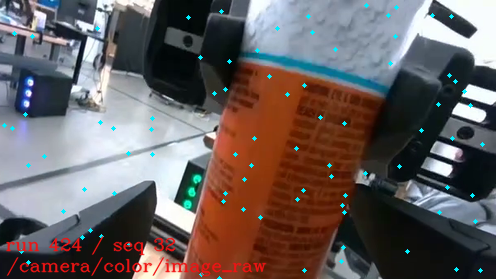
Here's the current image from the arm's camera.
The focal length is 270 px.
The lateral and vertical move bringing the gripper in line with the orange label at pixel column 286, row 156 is 0.3 cm to the right and 3.1 cm up.
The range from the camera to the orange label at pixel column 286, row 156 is 6.7 cm.
